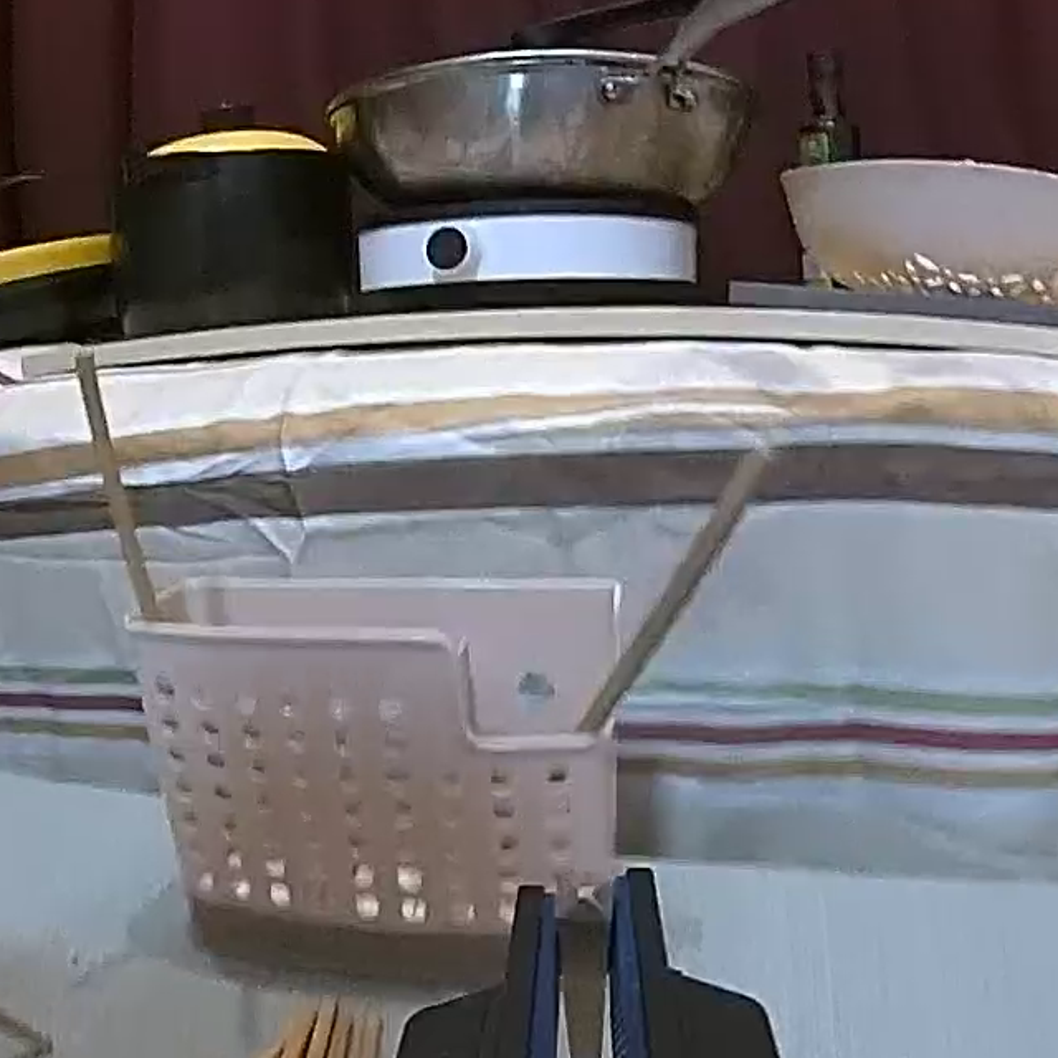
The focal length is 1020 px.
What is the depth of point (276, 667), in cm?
35.2
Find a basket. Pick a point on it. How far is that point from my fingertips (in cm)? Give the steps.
Where the fingertips would meet: at (589, 943), depth ≈ 12.9 cm
Basket: at (364, 748), depth ≈ 36.0 cm
Ahead = object depth - fingertip depth = 36.0 - 12.9 = 23.1 cm
Right of the fingertips ≈ -7.9 cm
Down from the fingertips ≈ -0.6 cm
Total distance = sqrt(ahead^2 + right^2 + down^2) = sqrt(23.1^2 + (-7.9)^2 + (-0.6)^2) = 24.4 cm
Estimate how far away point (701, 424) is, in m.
0.500
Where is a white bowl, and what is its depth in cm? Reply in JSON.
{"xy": [878, 225], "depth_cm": 53.3}
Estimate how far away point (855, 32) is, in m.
0.859
